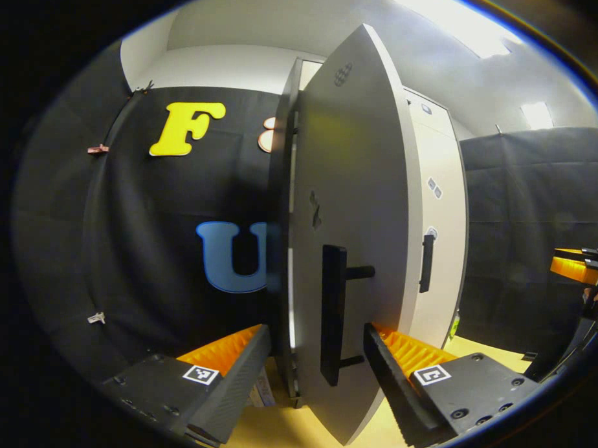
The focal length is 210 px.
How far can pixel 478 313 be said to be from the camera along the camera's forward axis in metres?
0.862

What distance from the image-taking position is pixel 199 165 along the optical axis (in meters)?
0.714

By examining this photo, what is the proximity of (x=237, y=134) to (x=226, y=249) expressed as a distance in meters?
0.548

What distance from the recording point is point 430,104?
1.528ft

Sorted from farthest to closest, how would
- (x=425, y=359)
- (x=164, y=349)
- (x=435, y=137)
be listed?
(x=164, y=349)
(x=435, y=137)
(x=425, y=359)

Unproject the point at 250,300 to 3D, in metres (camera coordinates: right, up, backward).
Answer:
(-0.208, -0.362, -0.796)

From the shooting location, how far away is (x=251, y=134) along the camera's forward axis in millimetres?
813

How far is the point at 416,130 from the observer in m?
0.436

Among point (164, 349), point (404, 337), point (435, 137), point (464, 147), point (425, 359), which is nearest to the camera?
point (425, 359)

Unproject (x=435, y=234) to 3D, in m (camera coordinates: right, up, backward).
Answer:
(0.339, -0.029, -0.433)

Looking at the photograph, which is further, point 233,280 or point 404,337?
point 233,280

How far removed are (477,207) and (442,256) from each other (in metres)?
1.010

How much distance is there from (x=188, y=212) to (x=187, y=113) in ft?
1.613

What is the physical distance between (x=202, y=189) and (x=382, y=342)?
789 mm

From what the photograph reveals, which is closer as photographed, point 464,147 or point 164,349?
point 164,349

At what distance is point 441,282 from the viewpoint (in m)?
0.440

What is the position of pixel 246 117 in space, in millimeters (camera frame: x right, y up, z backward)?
(-247, 548, -803)

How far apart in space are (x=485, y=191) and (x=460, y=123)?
211.6cm

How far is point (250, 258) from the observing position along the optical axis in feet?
2.637

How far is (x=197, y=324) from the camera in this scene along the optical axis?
0.691 meters

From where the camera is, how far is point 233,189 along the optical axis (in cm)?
78.1

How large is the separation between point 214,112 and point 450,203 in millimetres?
972
